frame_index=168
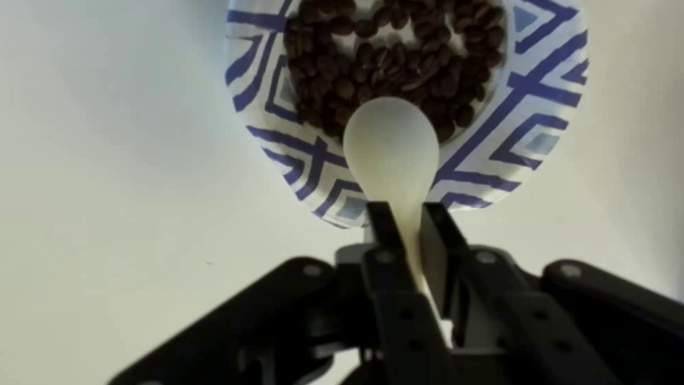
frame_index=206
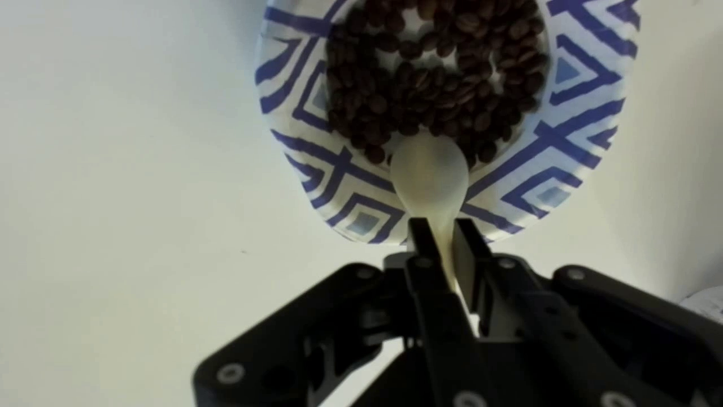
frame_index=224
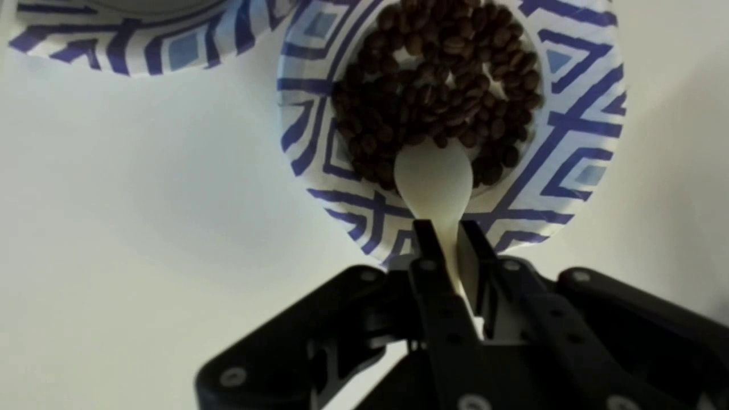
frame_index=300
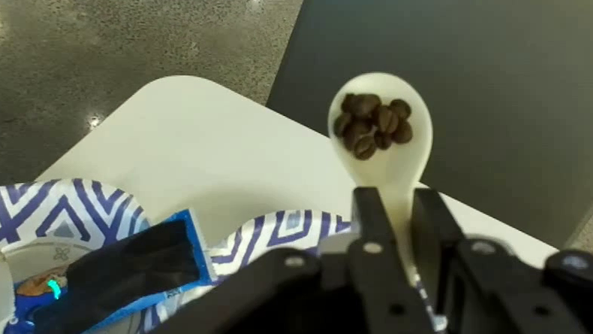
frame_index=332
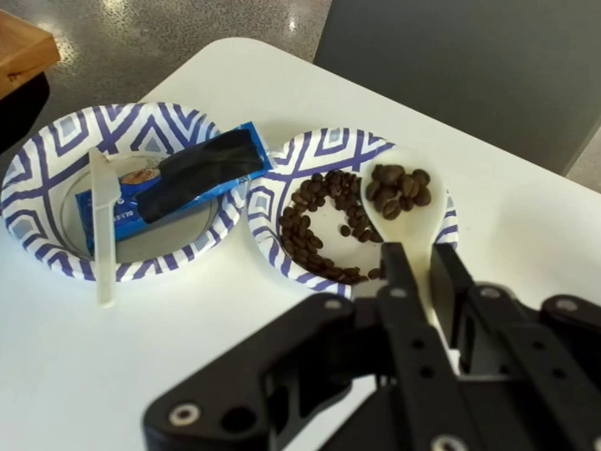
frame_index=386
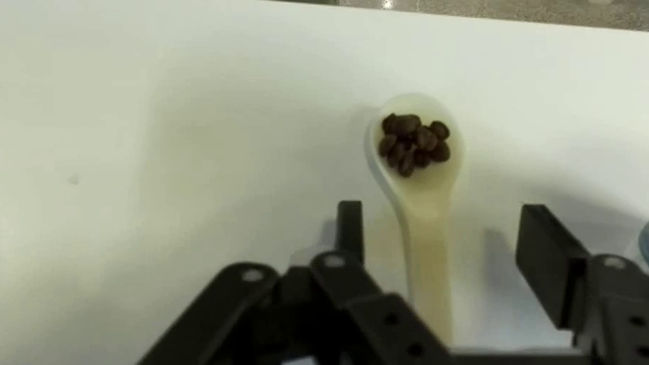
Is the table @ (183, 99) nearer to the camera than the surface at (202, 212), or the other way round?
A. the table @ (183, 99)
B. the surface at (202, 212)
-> B. the surface at (202, 212)
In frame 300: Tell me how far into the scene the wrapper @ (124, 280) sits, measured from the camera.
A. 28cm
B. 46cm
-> A. 28cm
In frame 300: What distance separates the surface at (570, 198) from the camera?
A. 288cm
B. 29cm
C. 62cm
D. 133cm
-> C. 62cm
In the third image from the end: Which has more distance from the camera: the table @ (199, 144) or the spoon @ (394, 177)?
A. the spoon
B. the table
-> B. the table
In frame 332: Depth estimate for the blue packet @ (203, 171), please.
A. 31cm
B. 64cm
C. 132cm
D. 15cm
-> A. 31cm
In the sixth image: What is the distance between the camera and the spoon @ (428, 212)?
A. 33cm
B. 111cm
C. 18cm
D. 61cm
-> C. 18cm
